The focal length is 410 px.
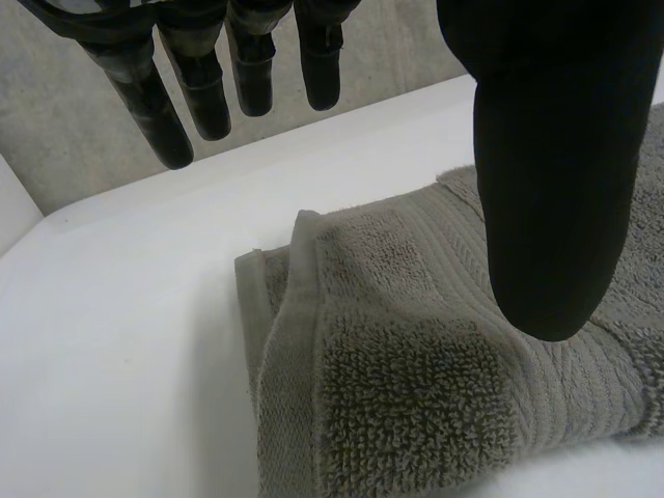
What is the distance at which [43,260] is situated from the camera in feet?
1.333

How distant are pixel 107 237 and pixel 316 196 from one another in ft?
0.740

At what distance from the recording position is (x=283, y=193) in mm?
386

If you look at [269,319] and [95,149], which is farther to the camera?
[95,149]

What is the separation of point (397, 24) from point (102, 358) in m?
0.577

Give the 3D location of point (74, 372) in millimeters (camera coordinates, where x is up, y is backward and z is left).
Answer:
(-67, -225, 144)

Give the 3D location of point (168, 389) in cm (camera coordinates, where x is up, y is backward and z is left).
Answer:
(-6.5, -19.1, 7.8)

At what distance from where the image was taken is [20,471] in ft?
0.566

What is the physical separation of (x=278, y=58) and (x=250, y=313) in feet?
1.549

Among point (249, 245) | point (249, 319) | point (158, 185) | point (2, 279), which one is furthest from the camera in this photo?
point (158, 185)

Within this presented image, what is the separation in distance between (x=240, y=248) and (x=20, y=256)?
1.008 ft

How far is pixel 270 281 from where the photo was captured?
0.752 ft

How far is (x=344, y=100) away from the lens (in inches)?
24.34

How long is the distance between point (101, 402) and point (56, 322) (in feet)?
0.397

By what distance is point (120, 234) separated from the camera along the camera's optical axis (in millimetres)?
406

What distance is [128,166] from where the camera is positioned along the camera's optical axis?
592 millimetres

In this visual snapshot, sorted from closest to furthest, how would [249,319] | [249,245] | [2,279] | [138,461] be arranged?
[138,461] → [249,319] → [249,245] → [2,279]

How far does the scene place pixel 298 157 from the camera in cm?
48.0

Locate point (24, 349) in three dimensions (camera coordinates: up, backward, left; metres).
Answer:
(-0.063, -0.263, 0.202)

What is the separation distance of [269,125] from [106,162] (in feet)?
0.790

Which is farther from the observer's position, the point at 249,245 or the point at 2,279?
the point at 2,279

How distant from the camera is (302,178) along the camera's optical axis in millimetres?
408

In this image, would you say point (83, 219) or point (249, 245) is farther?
point (83, 219)
